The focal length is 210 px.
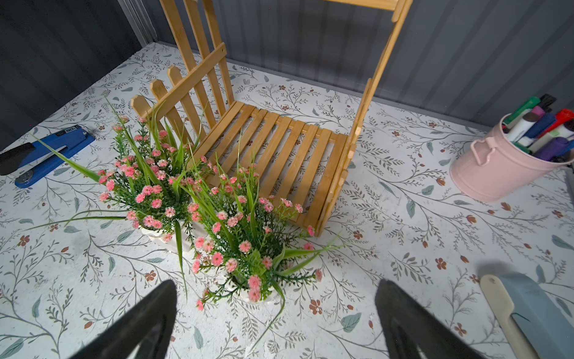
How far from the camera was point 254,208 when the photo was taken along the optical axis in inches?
8.97

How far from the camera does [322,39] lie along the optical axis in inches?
20.11

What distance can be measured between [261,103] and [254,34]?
0.651 ft

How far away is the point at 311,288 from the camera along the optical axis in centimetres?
31.5

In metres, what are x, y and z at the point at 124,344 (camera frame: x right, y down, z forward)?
(-0.052, 0.049, 0.064)

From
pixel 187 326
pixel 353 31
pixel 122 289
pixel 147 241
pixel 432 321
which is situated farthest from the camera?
pixel 353 31

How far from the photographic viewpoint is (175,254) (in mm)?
336

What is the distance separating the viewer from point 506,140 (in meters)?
0.318

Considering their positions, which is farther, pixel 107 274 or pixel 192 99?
pixel 192 99

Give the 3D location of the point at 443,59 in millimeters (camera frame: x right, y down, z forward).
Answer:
(339, -244, 454)

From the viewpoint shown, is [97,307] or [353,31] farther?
[353,31]

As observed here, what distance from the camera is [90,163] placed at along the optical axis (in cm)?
42.4

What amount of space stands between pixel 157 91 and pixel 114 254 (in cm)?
25.7

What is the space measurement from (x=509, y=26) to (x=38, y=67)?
102.7cm

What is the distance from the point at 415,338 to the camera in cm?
7.1

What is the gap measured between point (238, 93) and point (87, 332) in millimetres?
513

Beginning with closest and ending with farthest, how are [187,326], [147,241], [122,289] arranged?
[187,326] → [122,289] → [147,241]

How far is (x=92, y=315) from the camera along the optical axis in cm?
29.0

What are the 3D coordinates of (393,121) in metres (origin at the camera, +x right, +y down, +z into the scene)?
(0.254, -0.131, 0.500)

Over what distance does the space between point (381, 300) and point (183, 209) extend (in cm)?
22.2

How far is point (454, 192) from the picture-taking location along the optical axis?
0.405 metres

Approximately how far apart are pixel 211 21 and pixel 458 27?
471 millimetres

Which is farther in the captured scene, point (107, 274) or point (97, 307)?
point (107, 274)
